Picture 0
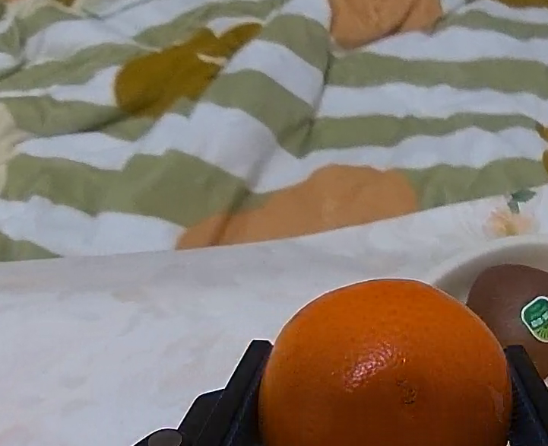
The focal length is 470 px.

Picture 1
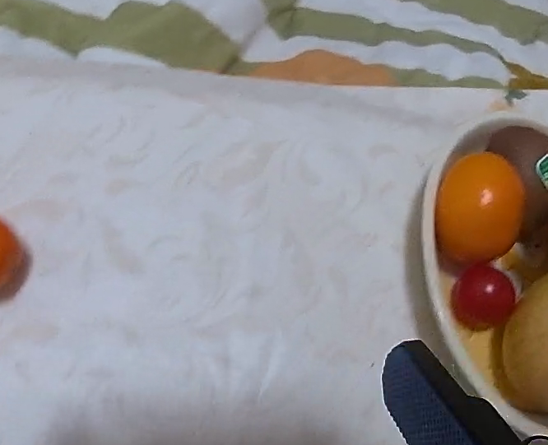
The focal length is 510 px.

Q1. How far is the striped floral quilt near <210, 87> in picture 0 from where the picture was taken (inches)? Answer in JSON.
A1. {"value_in": 20.4}

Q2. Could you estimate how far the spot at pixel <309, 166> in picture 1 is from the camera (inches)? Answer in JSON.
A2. {"value_in": 11.0}

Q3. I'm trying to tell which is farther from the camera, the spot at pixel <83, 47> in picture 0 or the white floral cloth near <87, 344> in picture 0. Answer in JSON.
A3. {"value": "spot at pixel <83, 47> in picture 0"}

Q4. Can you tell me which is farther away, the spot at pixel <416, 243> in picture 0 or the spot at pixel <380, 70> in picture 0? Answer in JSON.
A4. {"value": "spot at pixel <380, 70> in picture 0"}

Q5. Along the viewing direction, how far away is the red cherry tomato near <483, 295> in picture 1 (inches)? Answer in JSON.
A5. {"value_in": 9.4}

